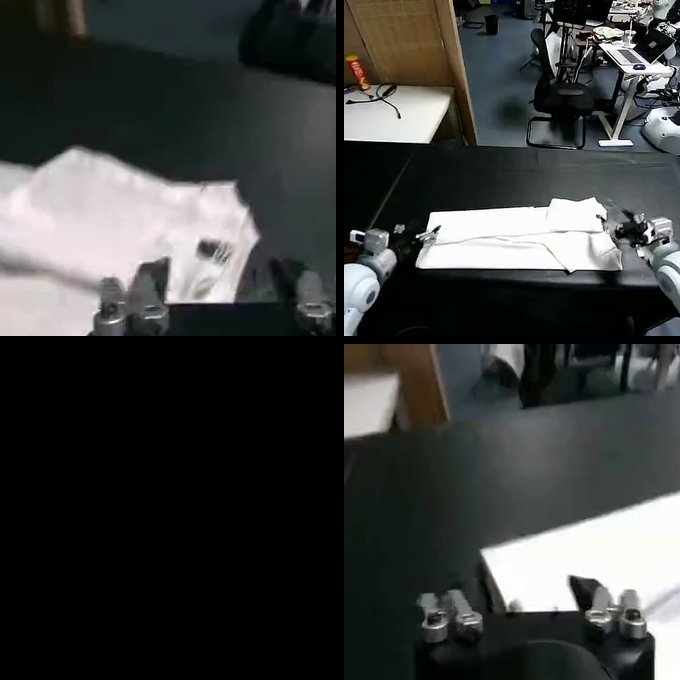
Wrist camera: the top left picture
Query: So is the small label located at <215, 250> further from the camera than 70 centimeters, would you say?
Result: No.
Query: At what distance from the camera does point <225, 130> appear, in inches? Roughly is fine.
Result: Maybe 17 inches.
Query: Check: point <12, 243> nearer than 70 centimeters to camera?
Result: Yes.
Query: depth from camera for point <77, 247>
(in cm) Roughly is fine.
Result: About 30 centimeters.
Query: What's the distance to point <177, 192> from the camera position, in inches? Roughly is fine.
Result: I'd estimate 14 inches.
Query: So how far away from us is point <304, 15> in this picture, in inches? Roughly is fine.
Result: Point <304, 15> sits about 53 inches away.
